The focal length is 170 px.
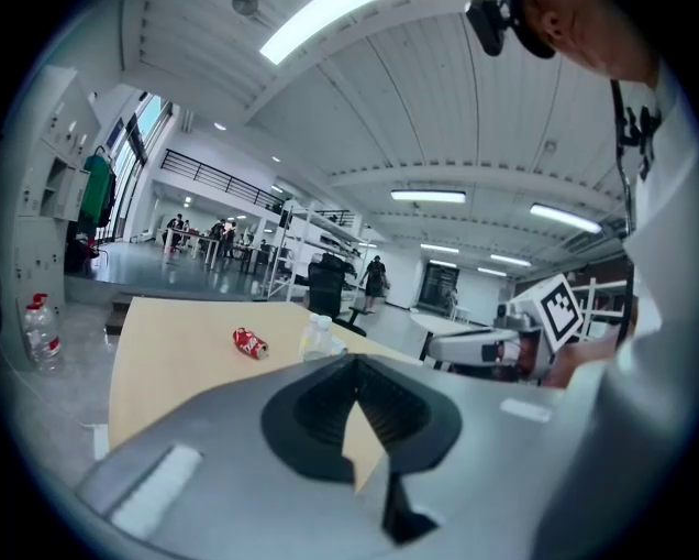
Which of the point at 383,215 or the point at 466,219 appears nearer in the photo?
the point at 466,219

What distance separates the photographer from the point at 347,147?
205.9cm

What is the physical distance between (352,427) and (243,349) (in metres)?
0.40

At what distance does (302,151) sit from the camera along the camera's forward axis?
2.31 meters

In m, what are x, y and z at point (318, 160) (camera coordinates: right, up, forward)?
(-0.564, 2.136, 2.516)

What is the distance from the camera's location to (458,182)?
206.8 cm

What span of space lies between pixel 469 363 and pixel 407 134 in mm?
2364

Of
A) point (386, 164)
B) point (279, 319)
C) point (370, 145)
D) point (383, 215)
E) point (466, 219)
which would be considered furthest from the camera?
point (383, 215)

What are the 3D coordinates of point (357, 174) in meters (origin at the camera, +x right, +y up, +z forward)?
(0.145, 1.884, 2.627)

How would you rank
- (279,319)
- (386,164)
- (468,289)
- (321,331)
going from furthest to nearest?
(468,289) > (386,164) > (279,319) > (321,331)

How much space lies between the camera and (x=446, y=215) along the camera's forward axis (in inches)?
129.50

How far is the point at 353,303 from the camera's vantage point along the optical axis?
4.03 m

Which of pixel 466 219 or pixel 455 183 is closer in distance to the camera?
pixel 455 183

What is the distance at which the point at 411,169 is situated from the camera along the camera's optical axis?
2.08 meters

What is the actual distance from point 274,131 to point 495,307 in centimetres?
755.0

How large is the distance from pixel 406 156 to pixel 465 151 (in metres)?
0.81

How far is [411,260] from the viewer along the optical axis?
201.48 inches

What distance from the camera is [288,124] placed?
5.576 ft

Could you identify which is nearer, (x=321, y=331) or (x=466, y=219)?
(x=321, y=331)

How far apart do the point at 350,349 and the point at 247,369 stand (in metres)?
0.46

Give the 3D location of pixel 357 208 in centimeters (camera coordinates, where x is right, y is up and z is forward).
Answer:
(20.6, 180.2, 393.3)

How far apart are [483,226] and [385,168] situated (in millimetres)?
2566

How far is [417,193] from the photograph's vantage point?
222.9 cm
